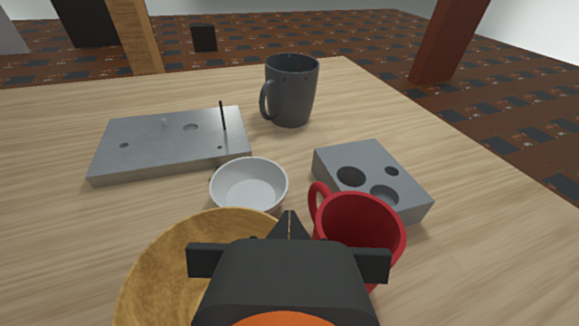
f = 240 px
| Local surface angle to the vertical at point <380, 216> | 0 degrees |
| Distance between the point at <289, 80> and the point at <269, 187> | 17 centimetres |
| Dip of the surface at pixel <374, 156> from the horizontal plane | 0 degrees |
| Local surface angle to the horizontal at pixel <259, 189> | 0 degrees |
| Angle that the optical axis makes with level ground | 42 degrees |
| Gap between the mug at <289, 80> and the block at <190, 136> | 3 centimetres |
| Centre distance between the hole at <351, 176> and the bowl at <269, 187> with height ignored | 13 centimetres |
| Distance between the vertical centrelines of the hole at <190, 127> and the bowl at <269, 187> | 17 centimetres |
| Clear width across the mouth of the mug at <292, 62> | 9 centimetres |
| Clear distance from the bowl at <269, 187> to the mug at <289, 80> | 10 centimetres |
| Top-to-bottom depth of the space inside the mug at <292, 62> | 10 centimetres |
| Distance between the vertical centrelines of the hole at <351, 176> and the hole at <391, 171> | 6 centimetres |
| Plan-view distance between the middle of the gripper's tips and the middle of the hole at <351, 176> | 14 centimetres |
